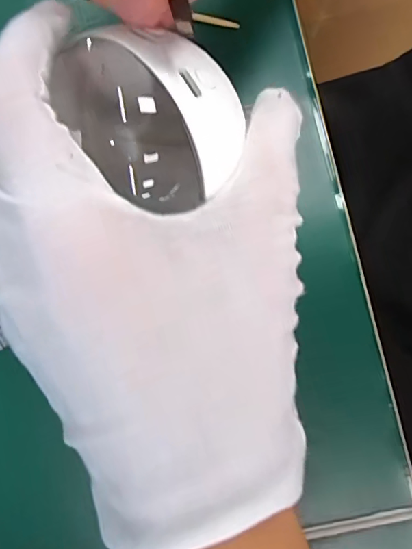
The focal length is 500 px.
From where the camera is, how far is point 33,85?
0.12 meters

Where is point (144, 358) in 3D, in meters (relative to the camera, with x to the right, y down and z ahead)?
(-0.015, 0.020, 0.127)

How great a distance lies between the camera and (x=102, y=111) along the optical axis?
150 mm

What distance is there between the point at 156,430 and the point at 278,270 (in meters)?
0.06

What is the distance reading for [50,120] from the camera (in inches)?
4.87

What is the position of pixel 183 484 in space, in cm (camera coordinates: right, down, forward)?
(-0.6, 5.2, 13.2)

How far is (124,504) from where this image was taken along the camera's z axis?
0.14 metres

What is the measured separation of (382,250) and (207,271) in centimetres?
31.3

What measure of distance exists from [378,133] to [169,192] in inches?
12.10

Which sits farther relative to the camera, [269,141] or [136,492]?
[269,141]

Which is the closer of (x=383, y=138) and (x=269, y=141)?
(x=269, y=141)

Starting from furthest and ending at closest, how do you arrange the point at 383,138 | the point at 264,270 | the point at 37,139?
the point at 383,138
the point at 264,270
the point at 37,139

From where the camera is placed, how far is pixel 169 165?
0.15 m

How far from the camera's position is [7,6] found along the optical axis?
8.46 inches

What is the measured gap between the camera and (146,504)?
13.6 cm

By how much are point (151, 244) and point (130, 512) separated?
0.07 meters

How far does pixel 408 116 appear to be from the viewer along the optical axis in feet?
1.33

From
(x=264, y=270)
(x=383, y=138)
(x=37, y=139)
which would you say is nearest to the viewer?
(x=37, y=139)

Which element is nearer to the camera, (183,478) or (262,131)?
(183,478)

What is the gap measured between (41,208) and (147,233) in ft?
0.09

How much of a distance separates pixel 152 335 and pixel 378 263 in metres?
0.32

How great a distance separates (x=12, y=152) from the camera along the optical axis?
12.1 centimetres

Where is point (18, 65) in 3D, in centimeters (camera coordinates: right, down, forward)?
(-5.0, -5.6, 12.5)
